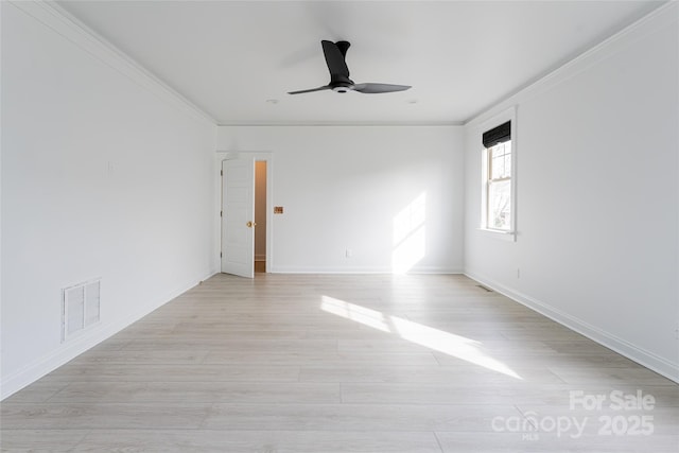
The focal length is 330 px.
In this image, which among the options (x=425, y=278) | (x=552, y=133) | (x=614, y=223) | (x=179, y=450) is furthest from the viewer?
(x=425, y=278)

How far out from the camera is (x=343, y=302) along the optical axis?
13.4ft

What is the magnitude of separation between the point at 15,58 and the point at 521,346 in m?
4.20

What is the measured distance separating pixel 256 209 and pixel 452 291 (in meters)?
4.66

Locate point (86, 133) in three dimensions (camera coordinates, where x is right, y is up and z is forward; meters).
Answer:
(-2.07, 0.76, 2.71)

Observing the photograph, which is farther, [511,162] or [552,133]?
[511,162]

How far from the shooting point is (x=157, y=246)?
382 cm

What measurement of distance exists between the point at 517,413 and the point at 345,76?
9.36 ft

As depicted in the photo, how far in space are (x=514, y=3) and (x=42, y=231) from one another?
12.1ft

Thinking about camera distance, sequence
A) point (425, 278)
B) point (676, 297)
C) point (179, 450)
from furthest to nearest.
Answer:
1. point (425, 278)
2. point (676, 297)
3. point (179, 450)

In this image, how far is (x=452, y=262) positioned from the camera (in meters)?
5.86

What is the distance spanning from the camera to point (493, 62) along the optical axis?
11.0 ft

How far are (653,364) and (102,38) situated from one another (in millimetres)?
5068

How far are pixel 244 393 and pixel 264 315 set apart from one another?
5.04 ft

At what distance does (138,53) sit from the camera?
10.4 ft

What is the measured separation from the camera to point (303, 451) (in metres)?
1.58

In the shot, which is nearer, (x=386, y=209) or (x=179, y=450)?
(x=179, y=450)

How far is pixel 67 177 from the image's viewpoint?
250 centimetres

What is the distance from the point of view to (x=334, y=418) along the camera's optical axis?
5.99 ft

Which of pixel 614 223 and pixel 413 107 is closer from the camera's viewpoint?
pixel 614 223

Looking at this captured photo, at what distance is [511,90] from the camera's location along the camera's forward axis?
414cm

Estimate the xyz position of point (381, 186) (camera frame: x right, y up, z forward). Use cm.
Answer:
(74, 71, 582)

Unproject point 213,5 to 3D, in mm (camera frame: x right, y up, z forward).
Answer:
(-920, 1615, 2420)
